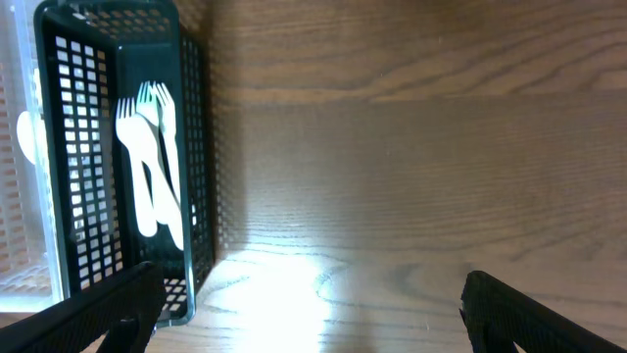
estimated 3D distance, the point at (94,261) to the point at (66,297): 0.040 m.
more distant: the point at (66,297) or the point at (73,324): The point at (66,297).
true distance the point at (192,199) to the point at (77,330): 0.251 m.
